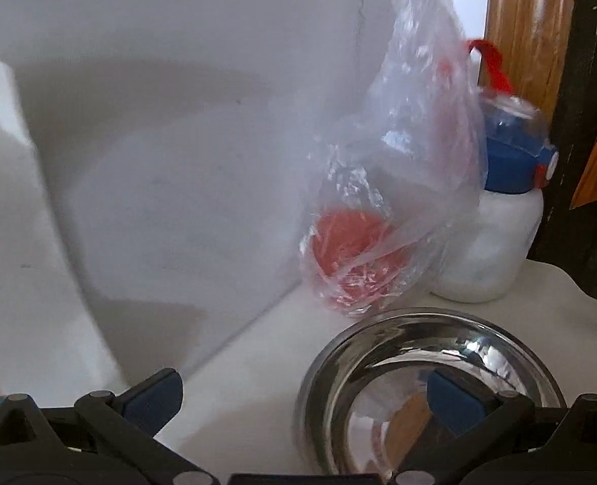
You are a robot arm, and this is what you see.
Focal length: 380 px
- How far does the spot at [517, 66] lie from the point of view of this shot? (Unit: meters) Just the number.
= 0.267
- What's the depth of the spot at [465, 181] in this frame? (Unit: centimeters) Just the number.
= 22.3
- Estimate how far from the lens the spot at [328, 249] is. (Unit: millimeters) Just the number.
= 258
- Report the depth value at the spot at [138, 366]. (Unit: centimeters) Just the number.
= 21.7
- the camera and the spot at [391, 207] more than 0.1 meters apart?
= Yes
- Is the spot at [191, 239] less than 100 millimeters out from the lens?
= No
